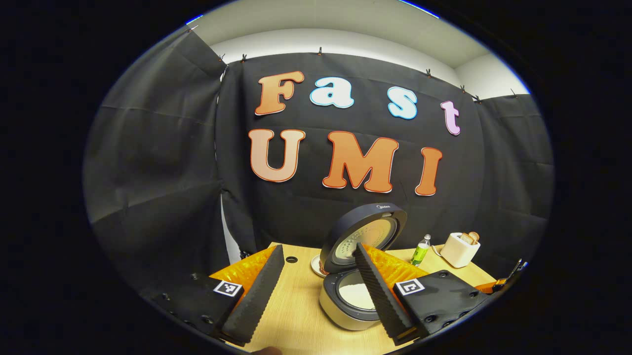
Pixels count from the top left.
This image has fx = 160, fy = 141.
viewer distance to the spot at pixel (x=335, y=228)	310 mm
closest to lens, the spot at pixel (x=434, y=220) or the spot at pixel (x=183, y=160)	the spot at pixel (x=183, y=160)
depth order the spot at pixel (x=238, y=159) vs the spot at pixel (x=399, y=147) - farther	the spot at pixel (x=238, y=159)
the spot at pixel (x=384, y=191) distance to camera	767 mm
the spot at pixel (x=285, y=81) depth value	732 mm
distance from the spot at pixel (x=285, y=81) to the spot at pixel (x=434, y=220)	1326 mm
